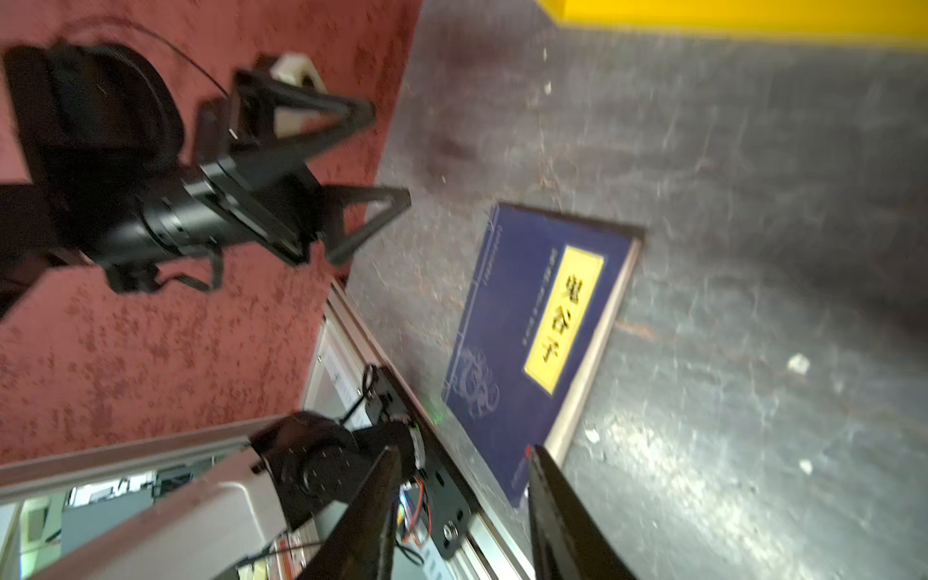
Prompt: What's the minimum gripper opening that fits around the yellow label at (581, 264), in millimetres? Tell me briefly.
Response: Edge to edge, the yellow label at (581, 264) spans 28 millimetres.

